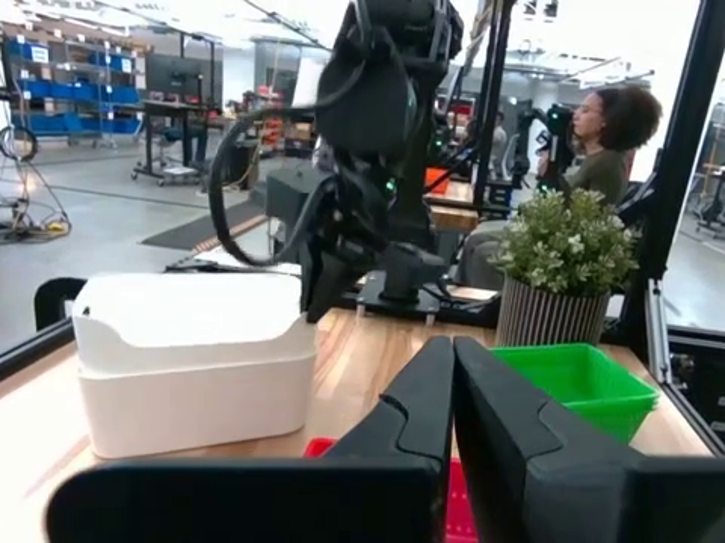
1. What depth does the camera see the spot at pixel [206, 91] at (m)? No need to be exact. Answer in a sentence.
Along the camera's viewing axis, the spot at pixel [206, 91] is 5.16 metres out.
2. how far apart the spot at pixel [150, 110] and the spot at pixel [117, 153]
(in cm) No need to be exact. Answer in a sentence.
Measured point to point, the spot at pixel [150, 110] and the spot at pixel [117, 153] are 96 centimetres apart.
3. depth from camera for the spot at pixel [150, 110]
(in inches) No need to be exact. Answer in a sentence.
The range from the camera to the spot at pixel [150, 110] is 204 inches.
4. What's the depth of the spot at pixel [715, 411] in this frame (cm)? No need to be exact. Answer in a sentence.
Seen from the camera, the spot at pixel [715, 411] lies at a depth of 71 centimetres.
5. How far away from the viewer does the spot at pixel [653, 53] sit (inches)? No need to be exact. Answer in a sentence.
Relative to the camera, the spot at pixel [653, 53] sits at a depth of 152 inches.
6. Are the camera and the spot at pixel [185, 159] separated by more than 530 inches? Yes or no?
No
